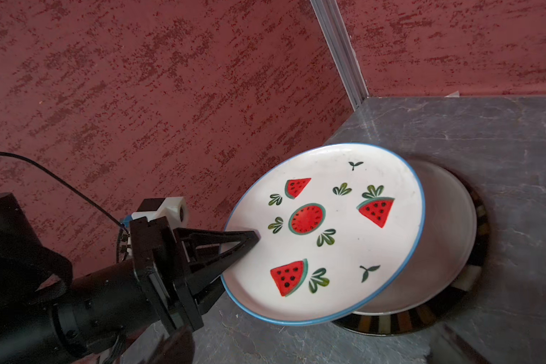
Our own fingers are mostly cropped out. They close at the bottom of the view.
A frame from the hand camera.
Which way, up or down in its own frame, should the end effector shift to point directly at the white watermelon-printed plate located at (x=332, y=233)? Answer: down
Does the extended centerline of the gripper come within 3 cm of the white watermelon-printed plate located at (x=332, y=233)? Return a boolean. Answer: false
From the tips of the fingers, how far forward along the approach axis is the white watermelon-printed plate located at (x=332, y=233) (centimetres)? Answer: 13.3 cm
